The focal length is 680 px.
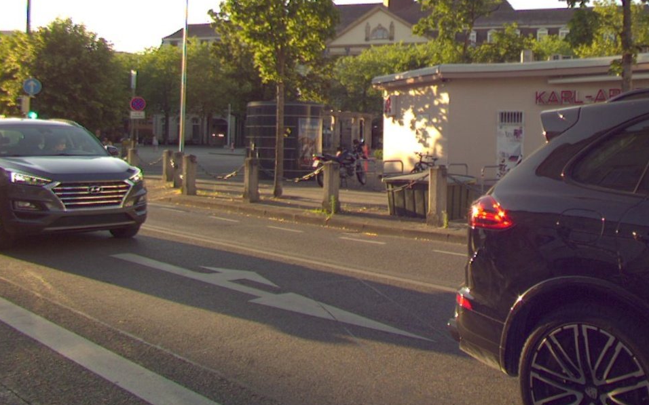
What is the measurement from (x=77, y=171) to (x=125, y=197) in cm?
73

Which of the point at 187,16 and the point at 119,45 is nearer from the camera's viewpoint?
the point at 187,16

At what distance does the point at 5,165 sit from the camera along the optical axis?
9075 millimetres

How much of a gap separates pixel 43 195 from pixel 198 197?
10.3 metres

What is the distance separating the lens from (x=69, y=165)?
9.17 m

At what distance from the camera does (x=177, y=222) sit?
13169 millimetres

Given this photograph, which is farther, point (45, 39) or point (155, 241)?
point (45, 39)

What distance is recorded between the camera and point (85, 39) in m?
37.0

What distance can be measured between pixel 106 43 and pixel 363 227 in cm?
2905

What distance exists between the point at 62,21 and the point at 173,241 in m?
30.2

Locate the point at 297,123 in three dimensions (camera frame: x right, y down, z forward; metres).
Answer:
(-0.89, -2.62, 23.25)

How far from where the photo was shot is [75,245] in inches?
371

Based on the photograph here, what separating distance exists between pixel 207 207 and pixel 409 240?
6.40m

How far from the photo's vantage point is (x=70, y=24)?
36000 mm

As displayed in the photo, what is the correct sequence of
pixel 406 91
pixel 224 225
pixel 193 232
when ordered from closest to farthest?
pixel 193 232 < pixel 224 225 < pixel 406 91

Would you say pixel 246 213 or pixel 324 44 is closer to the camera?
pixel 246 213

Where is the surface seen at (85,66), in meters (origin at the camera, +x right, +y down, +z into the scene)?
(-12.01, -6.77, 35.63)

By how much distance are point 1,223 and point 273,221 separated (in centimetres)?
633

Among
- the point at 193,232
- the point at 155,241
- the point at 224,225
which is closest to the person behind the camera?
the point at 155,241

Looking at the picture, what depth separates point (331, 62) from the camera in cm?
2913

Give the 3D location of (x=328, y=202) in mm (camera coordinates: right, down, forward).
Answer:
(139, -6, 16947)

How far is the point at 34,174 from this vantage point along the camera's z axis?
885 centimetres

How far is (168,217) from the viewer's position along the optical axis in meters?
14.4
